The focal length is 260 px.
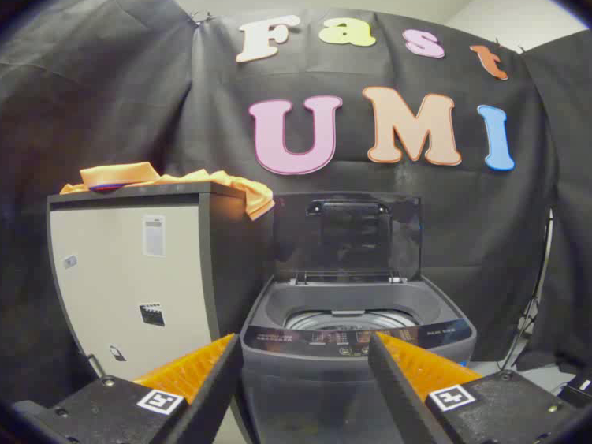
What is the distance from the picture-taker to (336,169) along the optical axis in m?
0.782

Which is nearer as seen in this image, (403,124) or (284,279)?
(284,279)

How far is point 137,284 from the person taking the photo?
30.9cm

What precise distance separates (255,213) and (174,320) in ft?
0.792

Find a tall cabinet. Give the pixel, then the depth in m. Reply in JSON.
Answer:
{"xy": [139, 286], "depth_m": 0.309}

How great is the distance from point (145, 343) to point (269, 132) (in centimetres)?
75.1

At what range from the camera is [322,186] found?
2.612ft

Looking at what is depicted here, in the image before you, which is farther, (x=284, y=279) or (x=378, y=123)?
(x=378, y=123)

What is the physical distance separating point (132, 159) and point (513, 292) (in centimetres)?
151.6

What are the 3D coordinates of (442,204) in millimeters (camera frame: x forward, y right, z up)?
(749, 478, 70)

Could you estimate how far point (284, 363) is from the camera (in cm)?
29.6

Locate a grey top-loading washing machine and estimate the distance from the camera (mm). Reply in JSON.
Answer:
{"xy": [353, 381], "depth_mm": 281}

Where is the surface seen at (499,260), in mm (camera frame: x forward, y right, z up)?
(735, 755, -156)

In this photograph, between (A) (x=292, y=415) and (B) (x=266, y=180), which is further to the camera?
(B) (x=266, y=180)

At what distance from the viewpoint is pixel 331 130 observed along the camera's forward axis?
76.1cm

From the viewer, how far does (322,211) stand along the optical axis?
22.55 inches

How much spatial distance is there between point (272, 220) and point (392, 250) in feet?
0.949

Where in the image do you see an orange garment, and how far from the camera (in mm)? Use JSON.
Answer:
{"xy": [170, 179], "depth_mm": 308}

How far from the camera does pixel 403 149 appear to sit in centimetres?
73.6

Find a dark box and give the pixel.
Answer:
(581, 389)

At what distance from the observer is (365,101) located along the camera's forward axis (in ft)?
2.404
